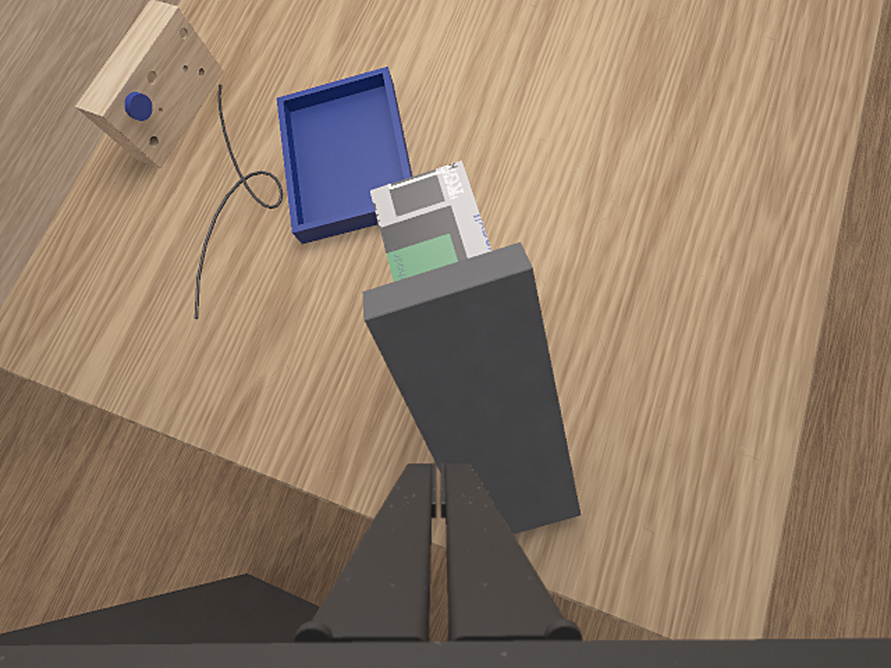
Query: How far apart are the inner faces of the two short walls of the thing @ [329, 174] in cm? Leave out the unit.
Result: 13
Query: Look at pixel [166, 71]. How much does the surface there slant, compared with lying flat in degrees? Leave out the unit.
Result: 90
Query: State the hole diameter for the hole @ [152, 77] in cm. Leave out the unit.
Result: 1
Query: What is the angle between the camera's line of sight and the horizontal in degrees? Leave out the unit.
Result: 71
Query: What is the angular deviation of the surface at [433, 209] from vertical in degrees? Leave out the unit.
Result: 90
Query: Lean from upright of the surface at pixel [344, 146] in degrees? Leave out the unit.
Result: 90
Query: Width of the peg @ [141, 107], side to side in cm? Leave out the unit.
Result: 2
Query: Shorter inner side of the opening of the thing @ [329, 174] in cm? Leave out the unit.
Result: 10
